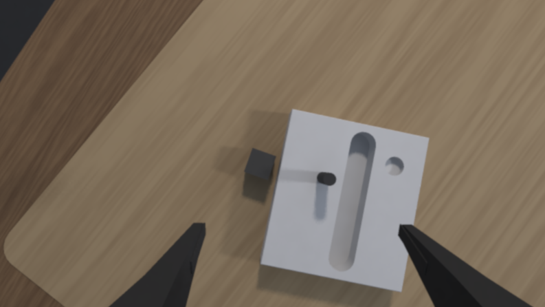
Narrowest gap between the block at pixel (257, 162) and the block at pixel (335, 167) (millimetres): 4
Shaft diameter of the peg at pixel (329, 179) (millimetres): 9
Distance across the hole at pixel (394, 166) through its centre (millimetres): 14
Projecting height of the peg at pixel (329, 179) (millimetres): 25
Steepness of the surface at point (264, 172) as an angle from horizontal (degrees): 0
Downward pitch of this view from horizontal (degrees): 87
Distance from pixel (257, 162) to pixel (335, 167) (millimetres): 59
